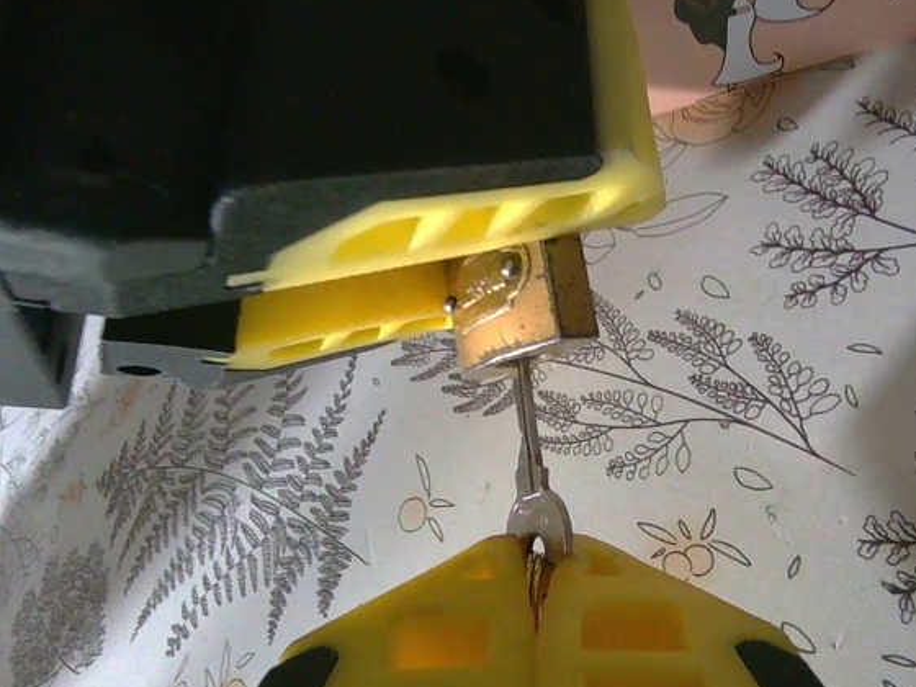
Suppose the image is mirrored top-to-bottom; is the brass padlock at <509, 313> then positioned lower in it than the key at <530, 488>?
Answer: Yes
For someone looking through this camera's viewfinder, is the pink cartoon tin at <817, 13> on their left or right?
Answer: Right
